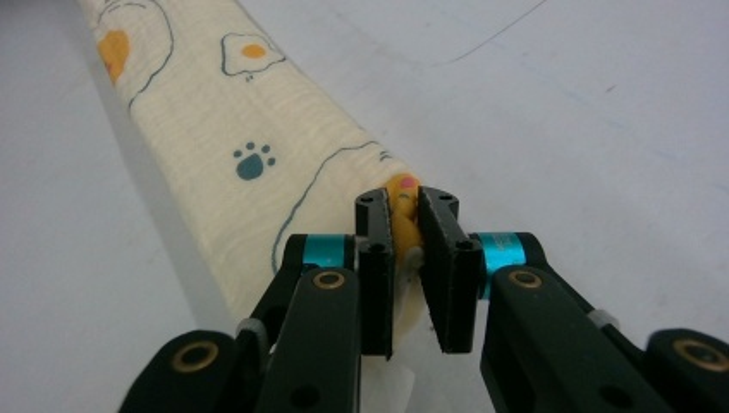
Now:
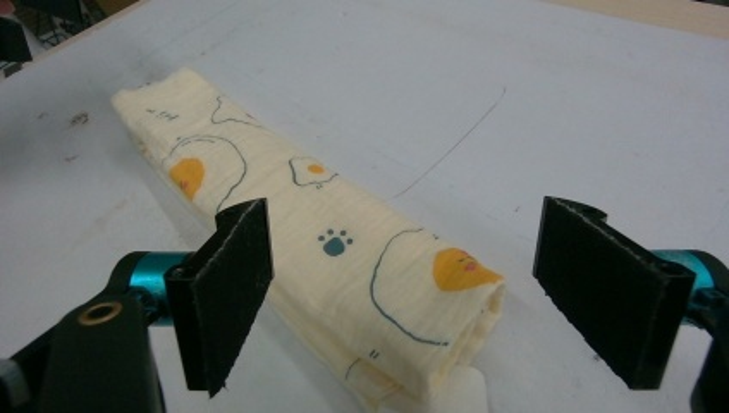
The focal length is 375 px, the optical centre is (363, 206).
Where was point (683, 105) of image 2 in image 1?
out of view
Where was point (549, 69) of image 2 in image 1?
out of view
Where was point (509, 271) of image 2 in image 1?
[589, 161]
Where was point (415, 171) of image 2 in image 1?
[479, 32]
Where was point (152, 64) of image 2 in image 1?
out of view
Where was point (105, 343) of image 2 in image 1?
on the gripper
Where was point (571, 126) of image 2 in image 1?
out of view
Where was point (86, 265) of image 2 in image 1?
[81, 111]
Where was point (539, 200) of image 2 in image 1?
[641, 80]
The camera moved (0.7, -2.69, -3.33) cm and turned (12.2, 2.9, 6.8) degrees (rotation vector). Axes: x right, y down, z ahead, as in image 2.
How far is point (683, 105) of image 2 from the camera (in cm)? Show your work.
In image 1: out of view, so can't triangulate
Depth by eye: about 21.6 cm
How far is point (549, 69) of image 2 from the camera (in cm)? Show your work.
In image 1: out of view, so can't triangulate
Depth by eye: about 25.5 cm
